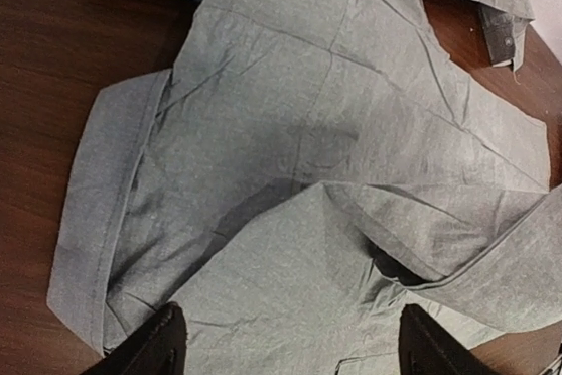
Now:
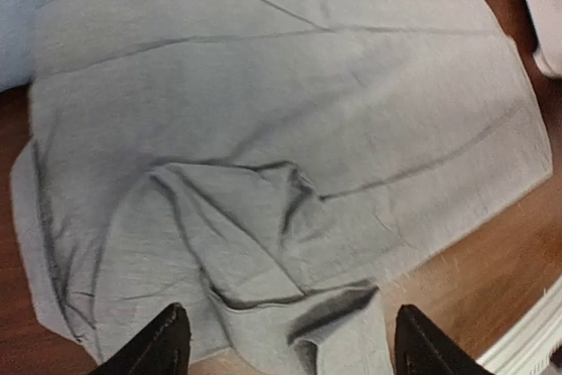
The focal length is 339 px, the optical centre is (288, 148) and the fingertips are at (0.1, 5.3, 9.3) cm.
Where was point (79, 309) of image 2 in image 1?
[121, 316]
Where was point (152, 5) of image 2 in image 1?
[372, 17]
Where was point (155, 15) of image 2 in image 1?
[371, 30]
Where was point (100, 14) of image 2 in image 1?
out of view
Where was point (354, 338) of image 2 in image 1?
out of view
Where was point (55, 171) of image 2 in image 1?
[171, 129]
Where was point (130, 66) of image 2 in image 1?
[326, 64]
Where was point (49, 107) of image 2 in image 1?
[218, 50]
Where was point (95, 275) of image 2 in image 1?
[173, 286]
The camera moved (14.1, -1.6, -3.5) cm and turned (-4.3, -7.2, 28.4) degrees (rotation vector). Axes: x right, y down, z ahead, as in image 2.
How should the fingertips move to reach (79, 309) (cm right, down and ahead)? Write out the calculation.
Match in image 1: (121, 316)
Lens distortion: too large to triangulate
Depth: about 20.6 cm
Right of the camera: about -16.1 cm
Down from the camera: about 12.3 cm
Offset = (right, down, depth) - fingertips = (-16.1, 12.3, 20.6) - (0.1, 5.3, 9.3) = (-16.2, 7.0, 11.3) cm
Between the fingers? no
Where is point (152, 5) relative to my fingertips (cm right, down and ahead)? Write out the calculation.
Match in image 1: (372, 17)
Lens distortion: too large to triangulate
Depth: about 24.7 cm
Right of the camera: about -11.2 cm
Down from the camera: about -11.8 cm
Offset = (right, down, depth) - fingertips = (-11.2, -11.8, 24.7) - (0.1, 5.3, 9.3) = (-11.3, -17.1, 15.4) cm
Between the fingers? no
